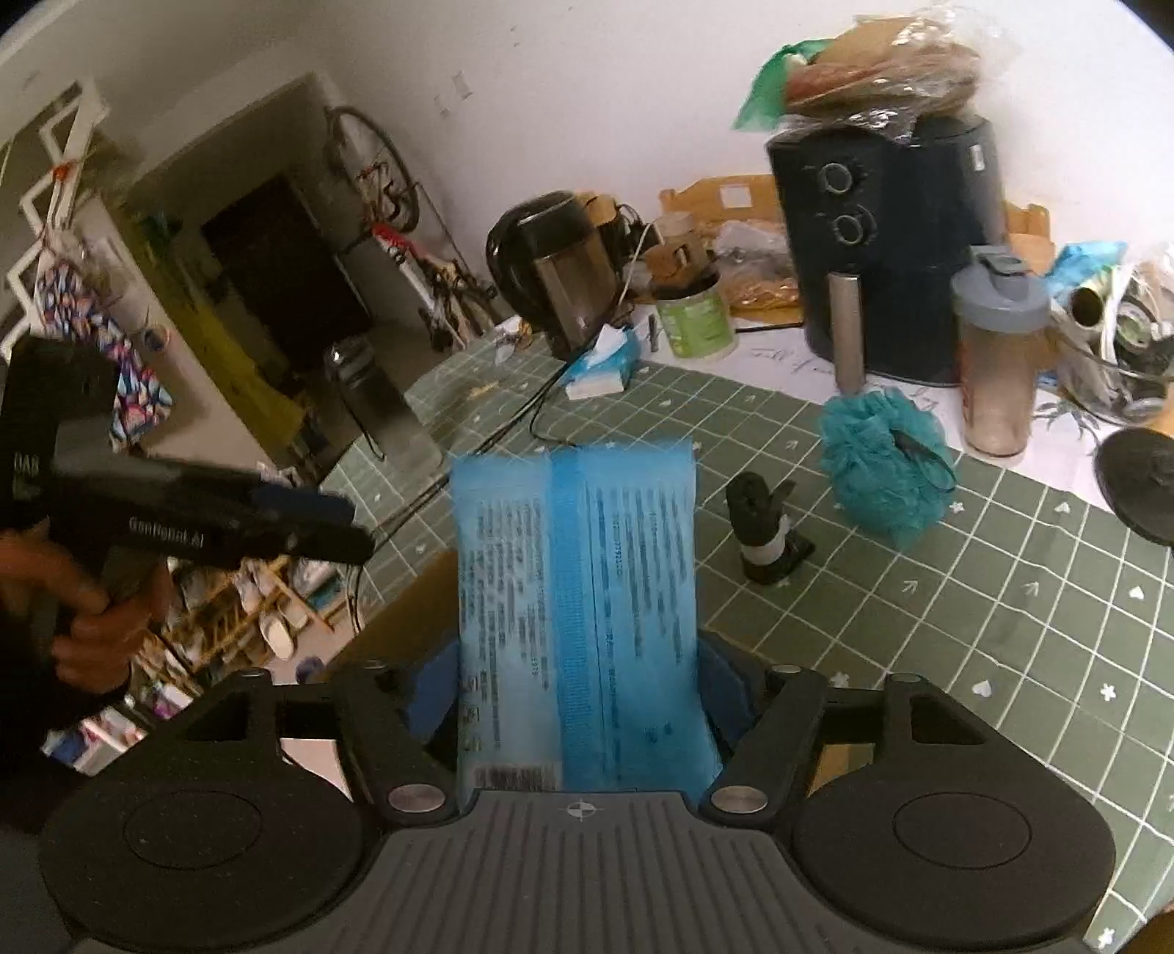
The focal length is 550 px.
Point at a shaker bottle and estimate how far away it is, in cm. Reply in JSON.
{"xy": [1000, 303], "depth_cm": 28.9}
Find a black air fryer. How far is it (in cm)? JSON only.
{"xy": [894, 216], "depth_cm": 38.4}
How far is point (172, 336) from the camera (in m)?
1.448
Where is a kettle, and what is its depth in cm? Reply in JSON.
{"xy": [548, 260], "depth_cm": 73.5}
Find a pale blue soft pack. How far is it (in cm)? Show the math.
Position in the image: (577, 544)
Endpoints: (461, 629), (696, 621)
Size in pixels = √((696 - 461)² + (629 - 621)²) = 235 px
Physical size ≈ 5.8 cm
Depth = focal length · physical size / size in pixels = 550 · 5.8 / 235 = 13.6 cm
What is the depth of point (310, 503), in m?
0.266
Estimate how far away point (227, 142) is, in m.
2.216
